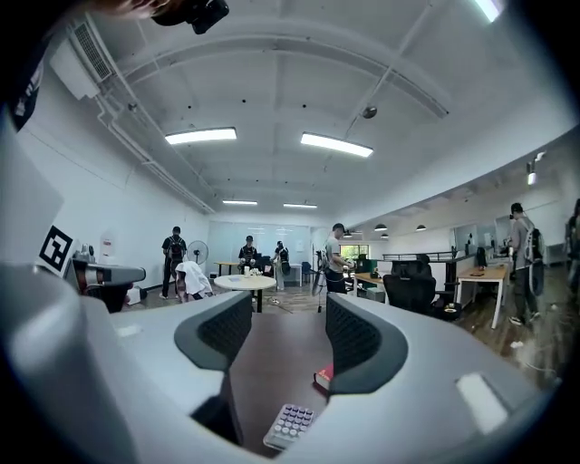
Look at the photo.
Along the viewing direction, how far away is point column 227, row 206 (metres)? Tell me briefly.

About 5.59 m from the camera.

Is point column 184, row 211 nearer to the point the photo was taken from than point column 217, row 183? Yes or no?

Yes

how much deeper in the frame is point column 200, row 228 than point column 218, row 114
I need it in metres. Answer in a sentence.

It's 2.95 m deeper.

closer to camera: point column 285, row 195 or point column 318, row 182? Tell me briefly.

Point column 318, row 182, I think.

